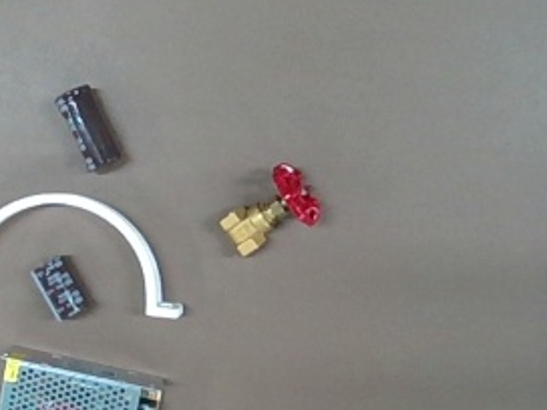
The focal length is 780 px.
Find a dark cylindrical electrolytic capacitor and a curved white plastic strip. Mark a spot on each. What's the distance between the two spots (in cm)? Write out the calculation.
Dark cylindrical electrolytic capacitor: pixel (81, 107), depth ~ 59.1 cm
Curved white plastic strip: pixel (157, 308), depth ~ 61.7 cm
Gap in the image plane ~ 16.3 cm
Depth gap = 61.7 - 59.1 = 2.6 cm
Total distance = sqrt(gap in the image plane**2 + depth gap**2) = sqrt(16.3**2 + 2.6**2) = 16.5 cm
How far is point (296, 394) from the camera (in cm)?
64.8
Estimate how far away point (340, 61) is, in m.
0.599
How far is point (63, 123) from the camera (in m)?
0.619
